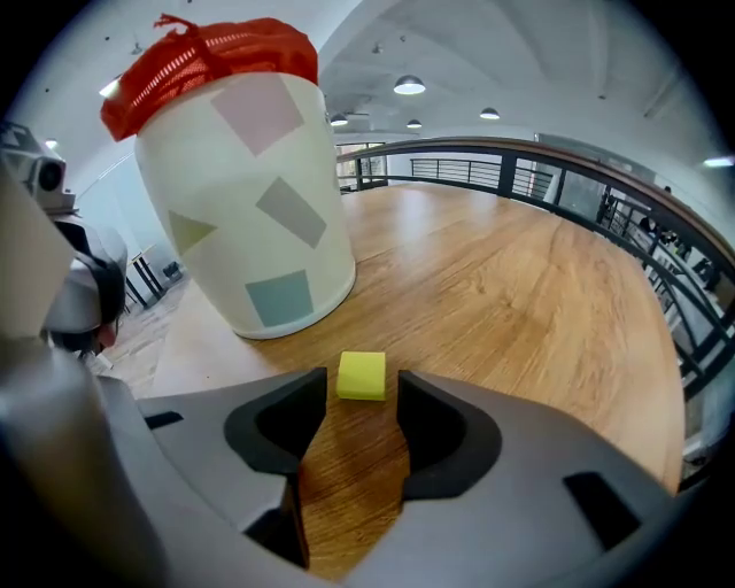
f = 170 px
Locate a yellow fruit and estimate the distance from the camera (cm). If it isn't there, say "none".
none
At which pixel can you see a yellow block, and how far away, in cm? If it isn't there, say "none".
(362, 376), 11.6 centimetres
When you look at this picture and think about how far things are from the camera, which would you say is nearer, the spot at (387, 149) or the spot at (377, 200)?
The spot at (377, 200).
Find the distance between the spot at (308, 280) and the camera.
13.9 centimetres.
